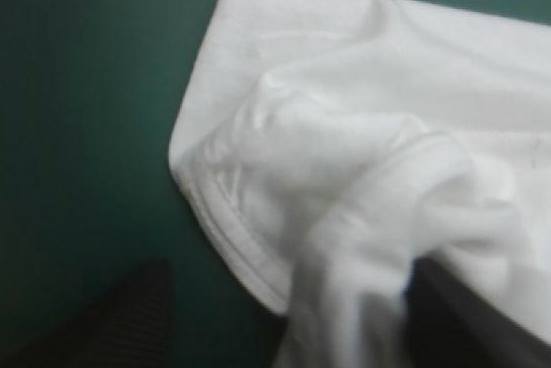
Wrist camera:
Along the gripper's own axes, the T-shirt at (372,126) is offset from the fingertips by 2.0cm right, 3.6cm up and 2.1cm forward.
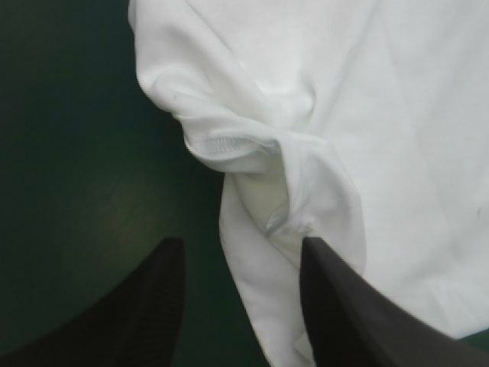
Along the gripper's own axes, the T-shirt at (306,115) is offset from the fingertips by 3.2cm right, 2.8cm up and 8.7cm forward.
